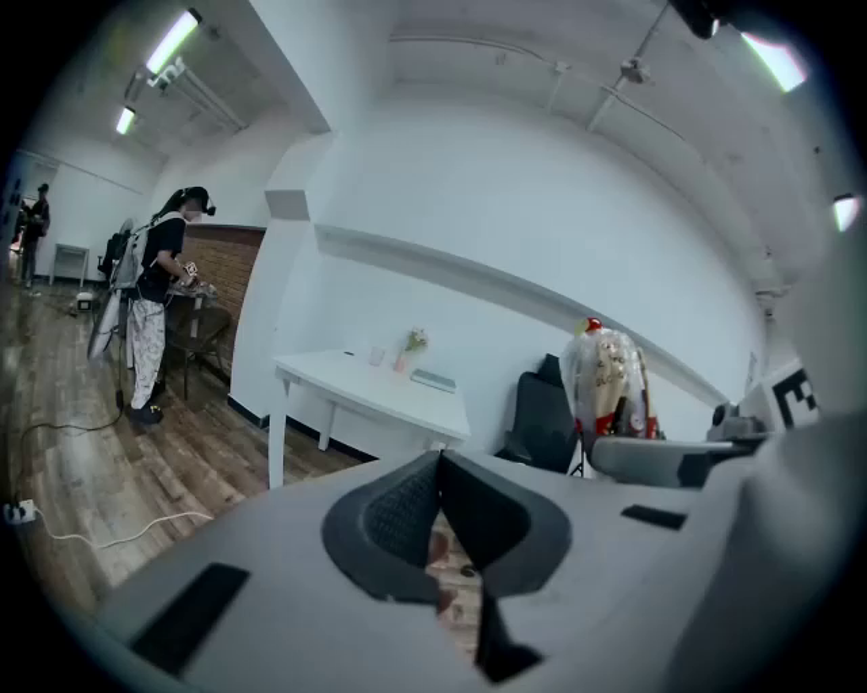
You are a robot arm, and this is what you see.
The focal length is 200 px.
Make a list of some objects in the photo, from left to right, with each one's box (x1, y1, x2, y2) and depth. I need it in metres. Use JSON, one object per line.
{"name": "white table", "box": [268, 351, 470, 489], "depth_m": 0.757}
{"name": "flower vase", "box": [394, 352, 412, 374], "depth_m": 1.151}
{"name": "black office chair", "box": [496, 357, 578, 474], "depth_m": 1.053}
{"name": "clear plastic bag", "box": [559, 318, 660, 453], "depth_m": 0.136}

